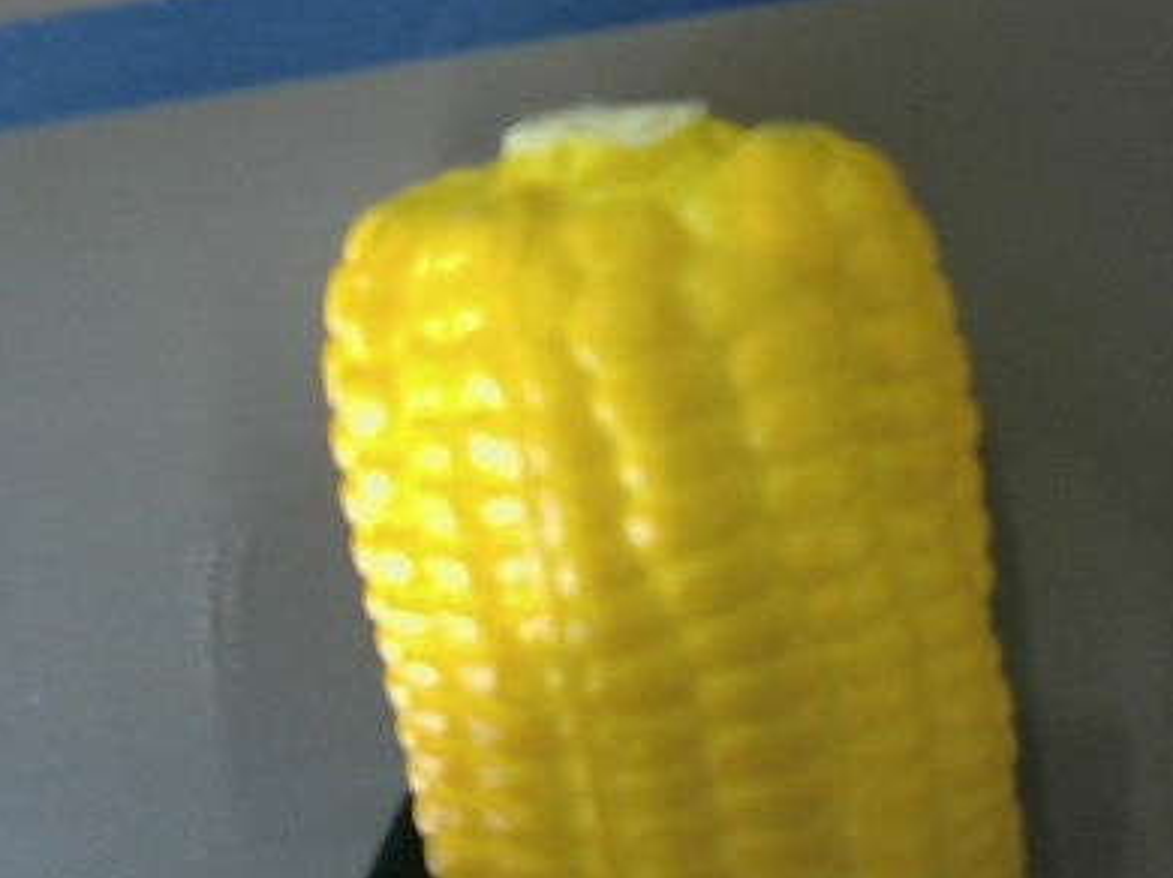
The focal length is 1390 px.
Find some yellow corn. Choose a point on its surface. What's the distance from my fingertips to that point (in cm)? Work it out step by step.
Where the fingertips would meet: at (828, 835), depth ≈ 16.0 cm
Yellow corn: at (657, 428), depth ≈ 10.1 cm
Ahead = object depth - fingertip depth = 10.1 - 16.0 = -5.9 cm
Right of the fingertips ≈ -1.7 cm
Down from the fingertips ≈ -5.1 cm
Straight-line distance = √(ahead² + right² + down²) = √((-5.9)² + (-1.7)² + (-5.1)²) = 8.0 cm
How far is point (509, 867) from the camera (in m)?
0.110
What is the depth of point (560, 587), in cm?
10.3
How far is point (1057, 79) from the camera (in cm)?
13.5
